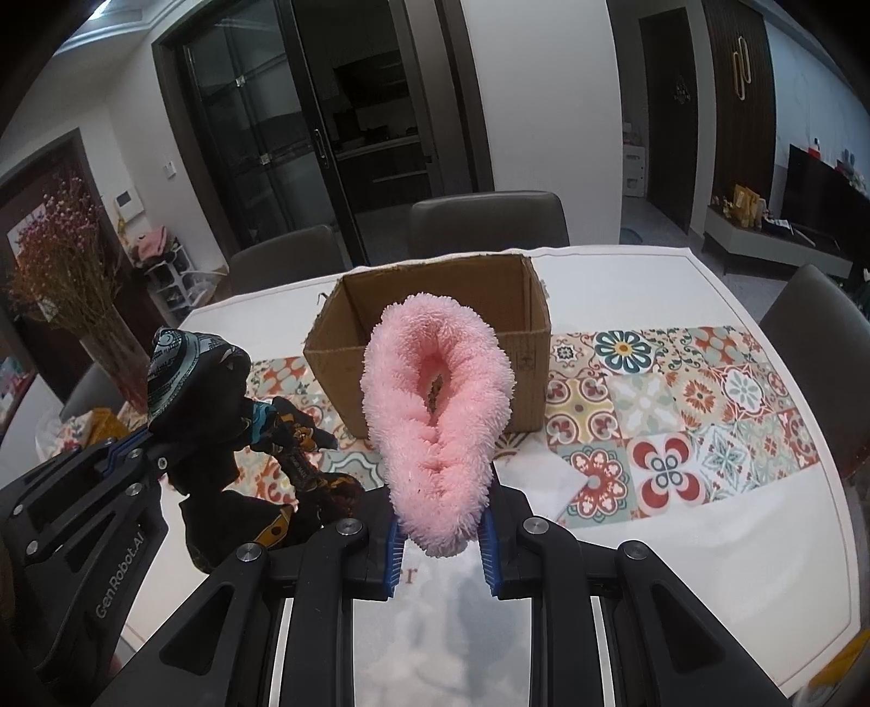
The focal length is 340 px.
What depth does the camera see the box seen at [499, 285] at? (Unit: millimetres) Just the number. 402
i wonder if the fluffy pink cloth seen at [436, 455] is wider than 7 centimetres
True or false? False.
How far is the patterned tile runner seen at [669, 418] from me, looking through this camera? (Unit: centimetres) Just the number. 34.9
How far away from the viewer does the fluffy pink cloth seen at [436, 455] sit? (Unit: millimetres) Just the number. 91
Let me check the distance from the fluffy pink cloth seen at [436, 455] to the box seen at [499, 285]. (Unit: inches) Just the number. 13.6
